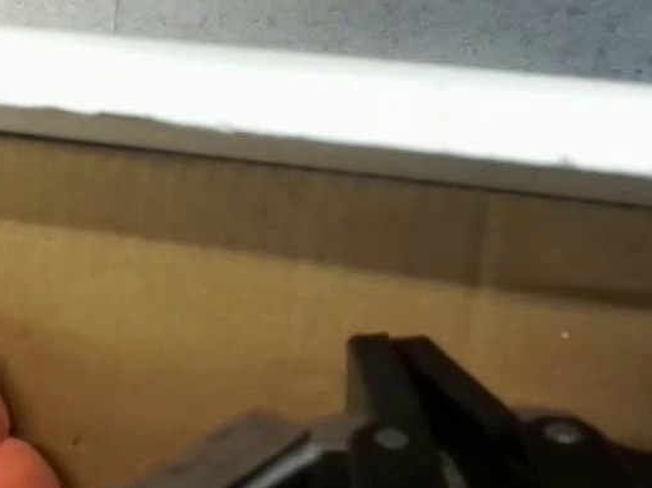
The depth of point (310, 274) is 204 mm.
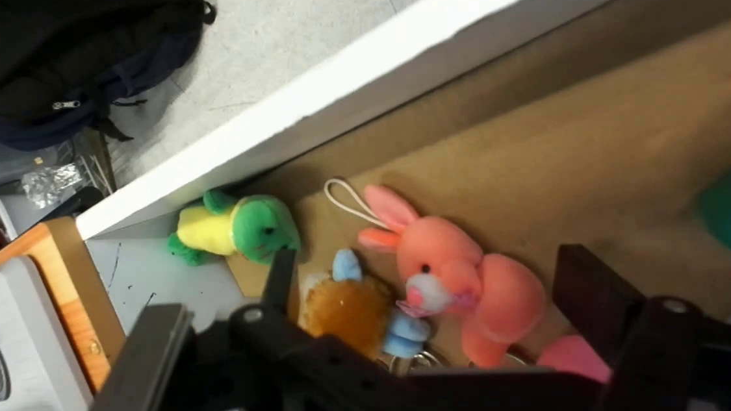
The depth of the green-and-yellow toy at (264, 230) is 231 mm.
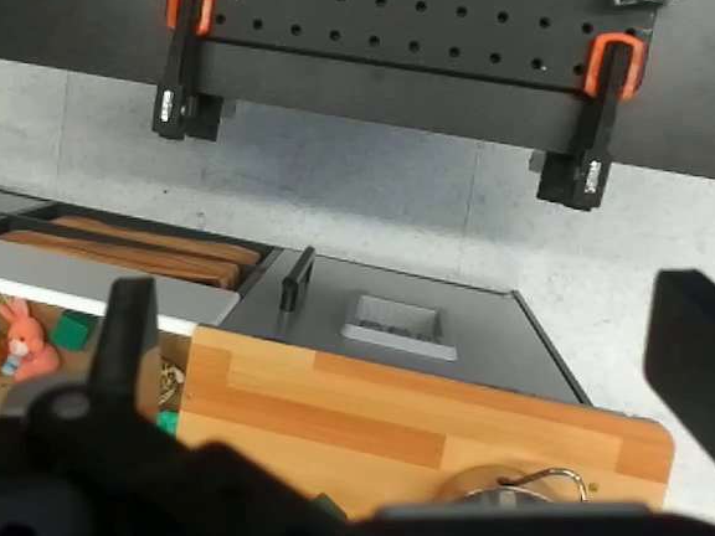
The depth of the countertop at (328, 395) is 764 mm.
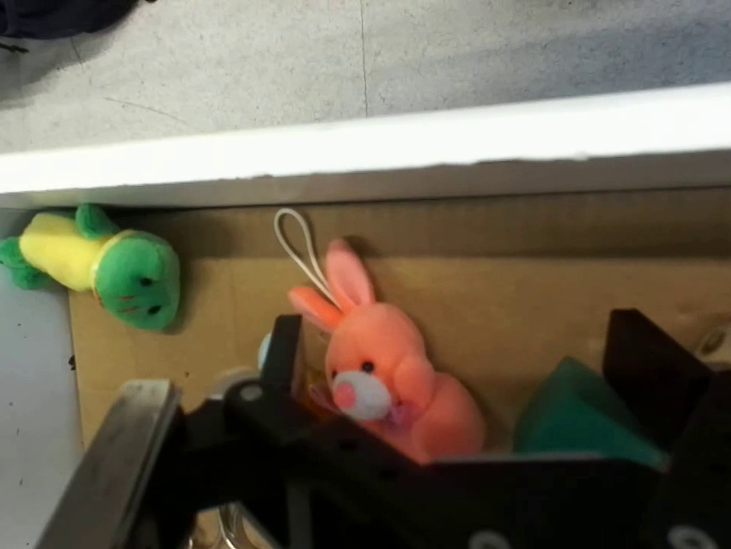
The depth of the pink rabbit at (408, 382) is 176 mm.
